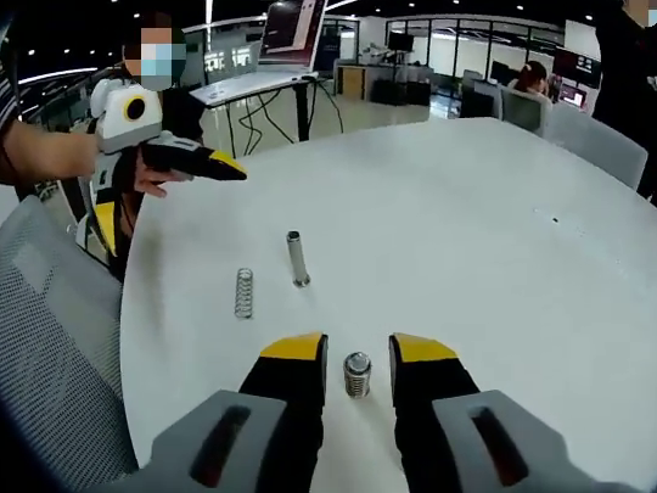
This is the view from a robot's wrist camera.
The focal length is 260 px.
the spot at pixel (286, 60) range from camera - 22.2 inches
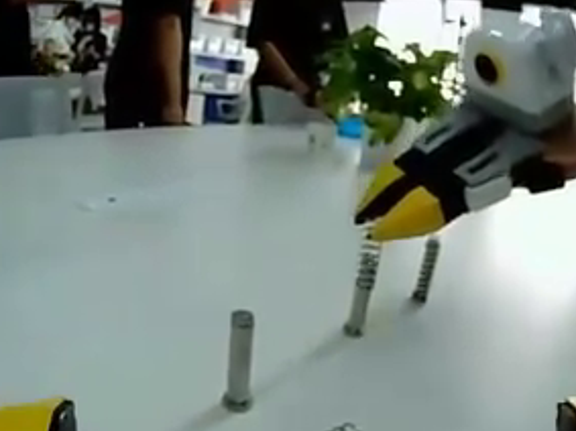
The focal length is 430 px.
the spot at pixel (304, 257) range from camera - 17.4 inches
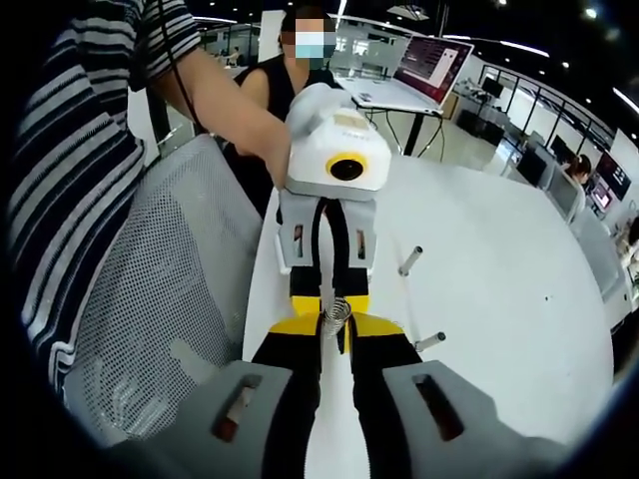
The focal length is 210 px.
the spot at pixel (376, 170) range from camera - 5.5 inches
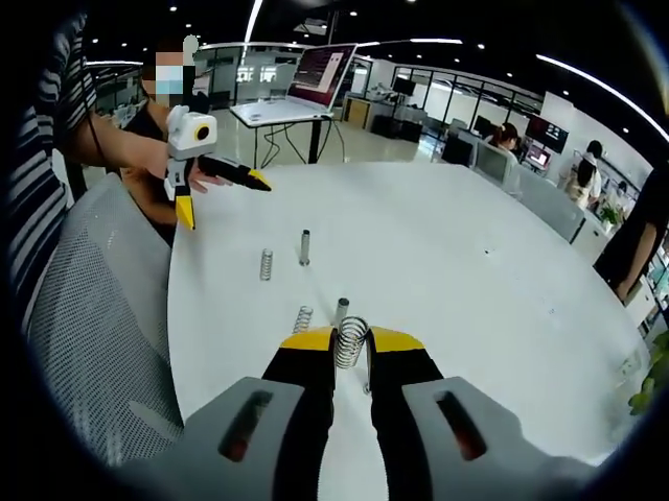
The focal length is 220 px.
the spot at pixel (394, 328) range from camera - 10.5 inches
